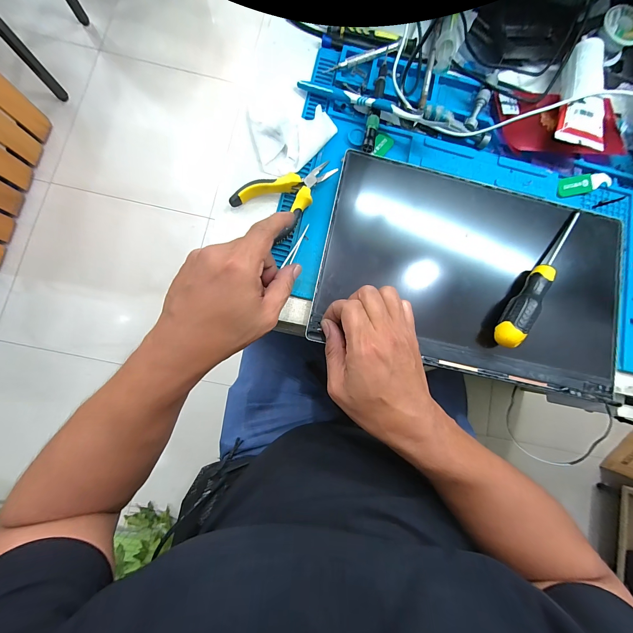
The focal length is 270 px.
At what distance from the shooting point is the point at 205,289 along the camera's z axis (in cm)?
20.7

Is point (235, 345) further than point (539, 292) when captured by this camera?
No

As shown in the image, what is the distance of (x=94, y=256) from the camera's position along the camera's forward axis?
1.087m

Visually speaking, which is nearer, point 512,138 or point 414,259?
point 512,138

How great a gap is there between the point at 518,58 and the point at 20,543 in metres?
0.742

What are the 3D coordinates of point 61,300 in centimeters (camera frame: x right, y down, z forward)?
(-98.5, -6.4, 105.8)

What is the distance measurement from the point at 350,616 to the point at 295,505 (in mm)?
86

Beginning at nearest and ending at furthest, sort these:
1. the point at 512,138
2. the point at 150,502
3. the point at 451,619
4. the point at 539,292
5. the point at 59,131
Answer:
the point at 451,619 < the point at 539,292 < the point at 512,138 < the point at 150,502 < the point at 59,131

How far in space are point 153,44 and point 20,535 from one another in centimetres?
178.8

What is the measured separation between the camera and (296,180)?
30.4 cm

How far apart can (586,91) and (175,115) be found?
4.533 feet

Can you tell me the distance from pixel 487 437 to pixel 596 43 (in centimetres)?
109.9

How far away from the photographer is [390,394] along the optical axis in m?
0.227

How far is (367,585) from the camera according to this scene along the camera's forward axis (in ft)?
0.628

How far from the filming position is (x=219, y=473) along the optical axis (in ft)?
1.297

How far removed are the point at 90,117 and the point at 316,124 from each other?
1.303 m

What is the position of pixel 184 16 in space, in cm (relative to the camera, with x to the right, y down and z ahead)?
(-57.7, -131.6, 120.0)

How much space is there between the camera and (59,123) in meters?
1.060

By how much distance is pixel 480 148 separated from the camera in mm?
340

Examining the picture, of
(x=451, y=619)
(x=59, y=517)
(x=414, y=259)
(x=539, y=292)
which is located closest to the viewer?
(x=451, y=619)

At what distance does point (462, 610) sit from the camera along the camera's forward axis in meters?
0.180

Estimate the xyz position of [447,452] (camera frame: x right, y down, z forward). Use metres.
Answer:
(0.113, 0.117, 0.235)

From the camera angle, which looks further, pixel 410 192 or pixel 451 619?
pixel 410 192
